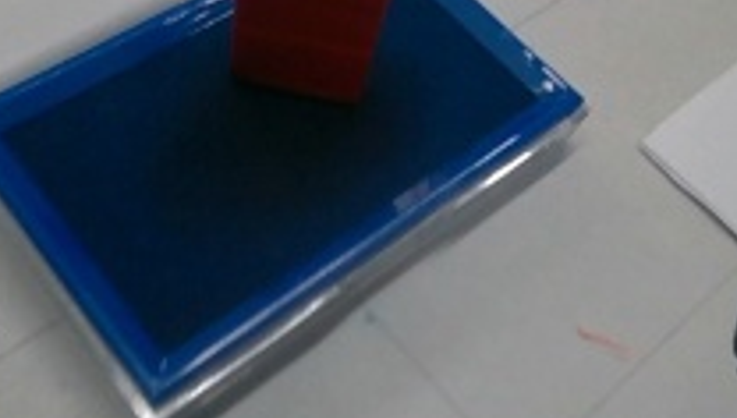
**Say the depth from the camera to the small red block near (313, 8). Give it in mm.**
roughly 166 millimetres

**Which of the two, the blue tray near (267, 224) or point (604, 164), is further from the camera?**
point (604, 164)

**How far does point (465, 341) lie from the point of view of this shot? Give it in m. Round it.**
roughly 0.18 metres

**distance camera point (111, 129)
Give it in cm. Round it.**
roughly 18 centimetres

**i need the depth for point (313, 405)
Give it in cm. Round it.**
roughly 17 centimetres

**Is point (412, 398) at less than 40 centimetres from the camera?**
yes

